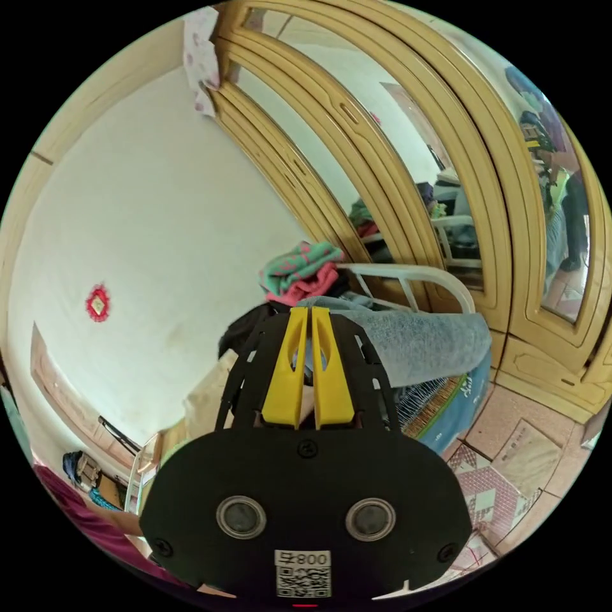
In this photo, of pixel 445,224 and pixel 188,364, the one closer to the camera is pixel 445,224.
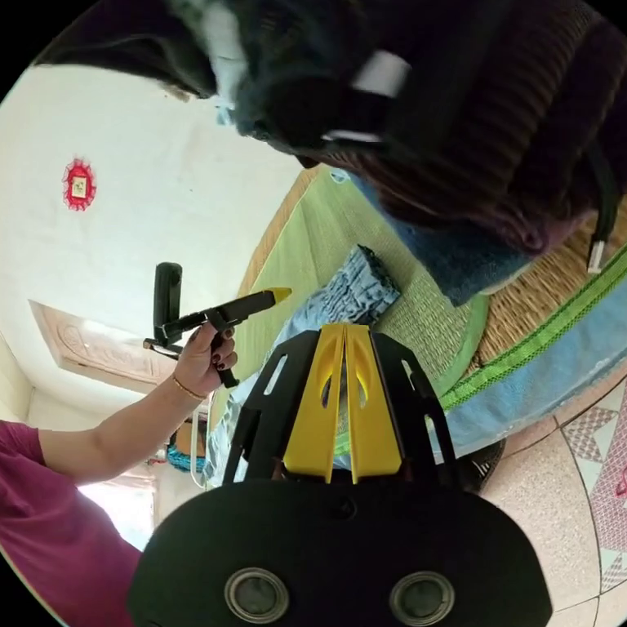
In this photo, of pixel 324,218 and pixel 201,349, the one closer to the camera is pixel 201,349.
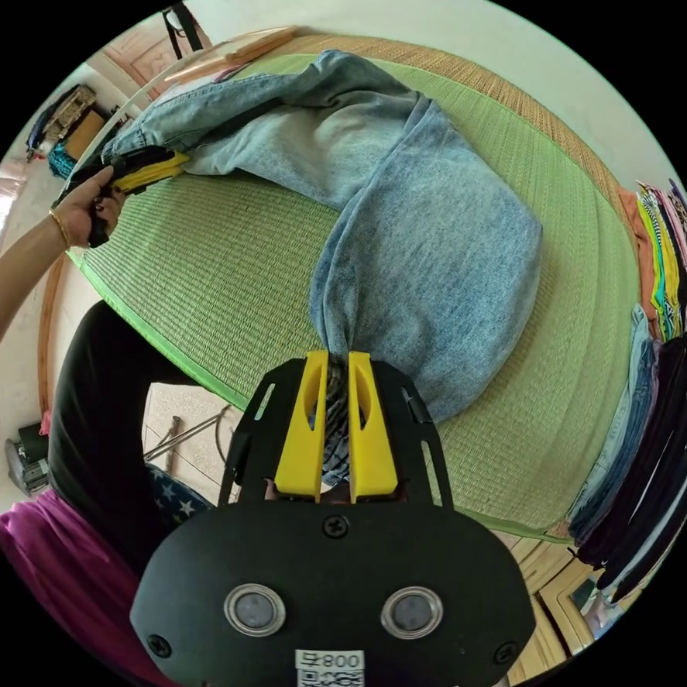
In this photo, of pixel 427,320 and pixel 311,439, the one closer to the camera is pixel 311,439.
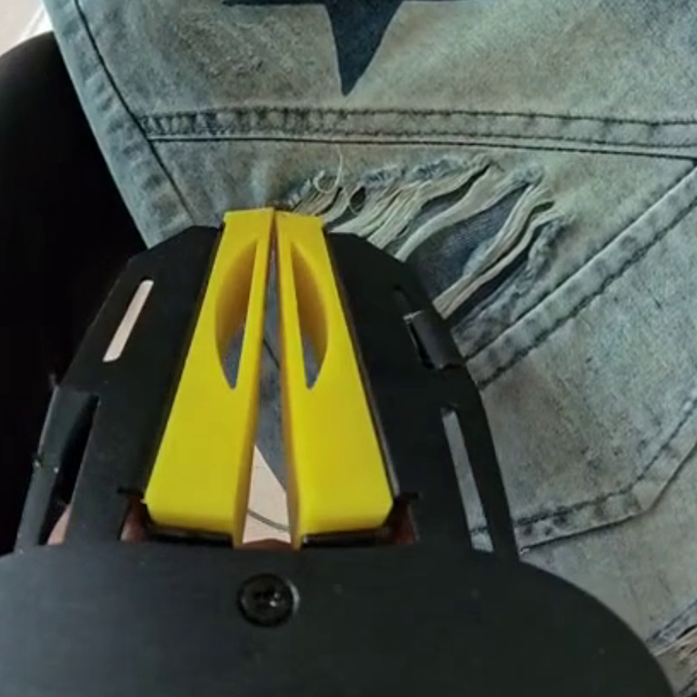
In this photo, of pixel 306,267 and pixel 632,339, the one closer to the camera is pixel 306,267.
